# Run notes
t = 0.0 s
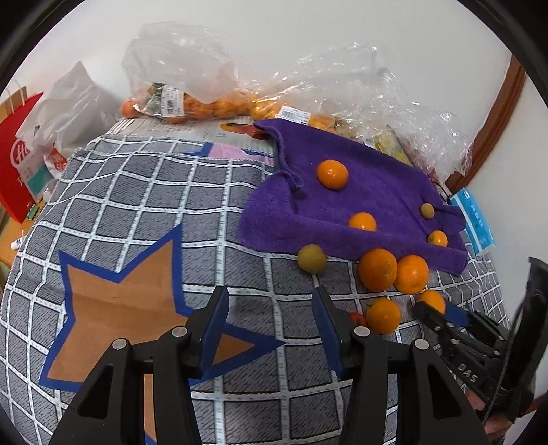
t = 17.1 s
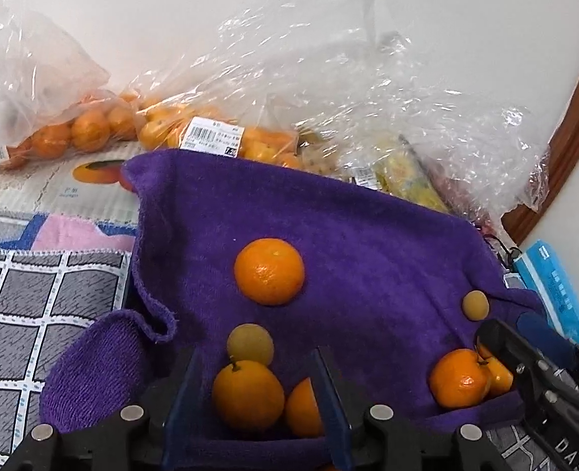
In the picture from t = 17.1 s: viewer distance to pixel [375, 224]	28.7 centimetres
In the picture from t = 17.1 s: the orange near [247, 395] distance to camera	11.3 centimetres
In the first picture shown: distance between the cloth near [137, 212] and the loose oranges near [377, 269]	23.0 centimetres
